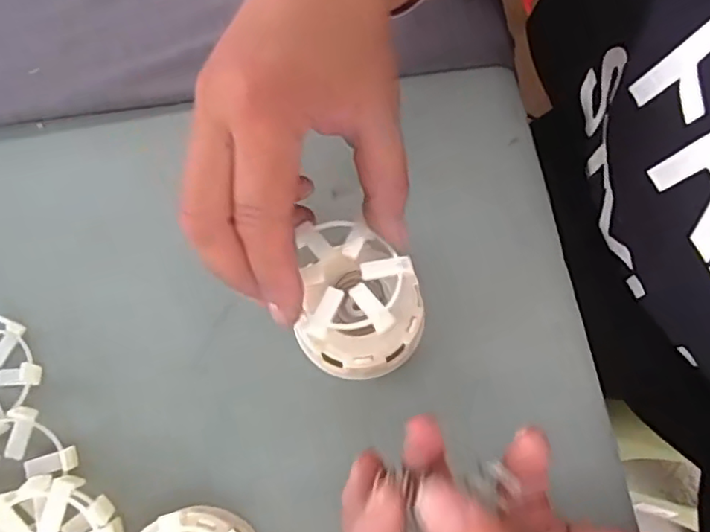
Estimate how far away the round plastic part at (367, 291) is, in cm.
26.8
